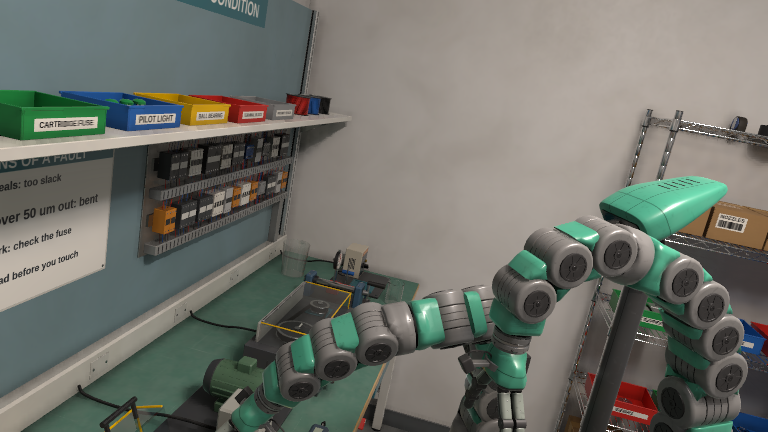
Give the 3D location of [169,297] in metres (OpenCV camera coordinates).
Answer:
(-0.705, 0.268, 1.877)

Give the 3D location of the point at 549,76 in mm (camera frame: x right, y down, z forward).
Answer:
(722, -608, 2491)

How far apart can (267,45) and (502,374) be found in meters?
1.697

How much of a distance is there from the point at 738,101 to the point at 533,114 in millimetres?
823

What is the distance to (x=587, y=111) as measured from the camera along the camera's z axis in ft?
8.162

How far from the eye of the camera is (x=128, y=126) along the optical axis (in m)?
1.111

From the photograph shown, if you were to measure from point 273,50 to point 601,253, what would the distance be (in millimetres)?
1734

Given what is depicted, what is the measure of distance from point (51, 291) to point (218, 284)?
0.844 metres

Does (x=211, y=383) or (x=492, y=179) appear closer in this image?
(x=211, y=383)

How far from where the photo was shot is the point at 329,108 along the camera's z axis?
2.710m

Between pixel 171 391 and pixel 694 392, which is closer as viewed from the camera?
pixel 694 392

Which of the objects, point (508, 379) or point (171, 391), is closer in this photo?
point (508, 379)

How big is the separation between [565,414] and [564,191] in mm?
1093

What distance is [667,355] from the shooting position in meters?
1.060

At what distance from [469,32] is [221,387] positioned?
1.824m

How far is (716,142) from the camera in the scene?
2.411 metres

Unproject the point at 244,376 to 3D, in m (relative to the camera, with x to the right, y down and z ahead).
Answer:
(-0.354, 0.407, 1.448)

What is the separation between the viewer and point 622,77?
2435 millimetres

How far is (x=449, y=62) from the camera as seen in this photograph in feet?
8.406

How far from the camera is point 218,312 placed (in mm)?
2053

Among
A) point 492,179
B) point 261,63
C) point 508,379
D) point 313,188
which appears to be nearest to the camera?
point 508,379

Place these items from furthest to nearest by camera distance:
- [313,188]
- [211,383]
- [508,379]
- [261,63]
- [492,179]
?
[313,188]
[492,179]
[261,63]
[211,383]
[508,379]

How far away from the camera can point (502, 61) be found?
8.259ft
